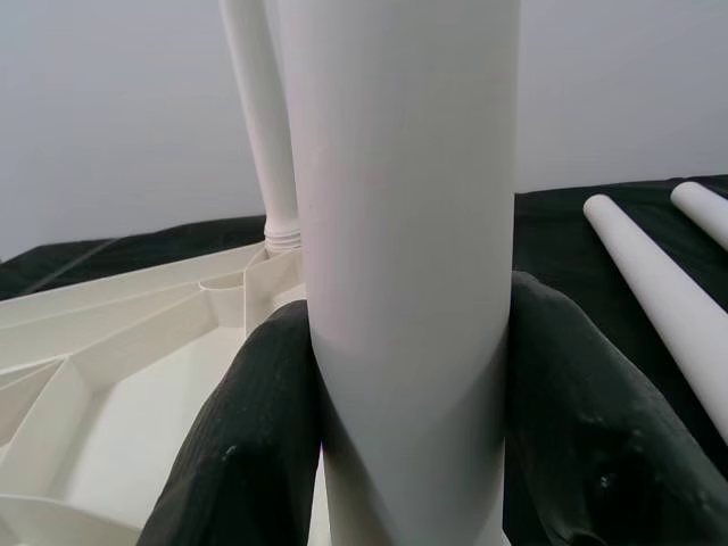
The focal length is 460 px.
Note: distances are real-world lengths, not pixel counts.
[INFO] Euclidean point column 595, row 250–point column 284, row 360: 0.47 m
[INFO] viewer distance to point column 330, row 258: 0.07 m
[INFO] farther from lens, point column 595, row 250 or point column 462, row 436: point column 595, row 250
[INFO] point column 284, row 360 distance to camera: 0.07 m
